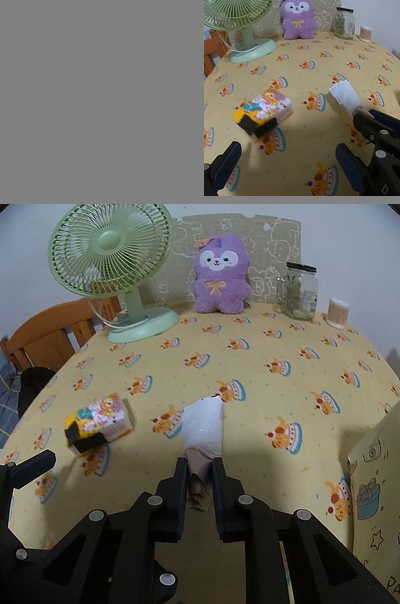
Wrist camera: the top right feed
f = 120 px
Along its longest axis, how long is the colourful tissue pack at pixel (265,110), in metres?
0.073
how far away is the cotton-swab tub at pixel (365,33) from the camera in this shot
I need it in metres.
0.335
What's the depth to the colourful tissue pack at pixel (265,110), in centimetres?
14.9
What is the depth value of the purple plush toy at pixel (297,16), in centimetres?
32.1
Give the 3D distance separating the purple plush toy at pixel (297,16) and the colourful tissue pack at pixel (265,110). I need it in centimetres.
38.9
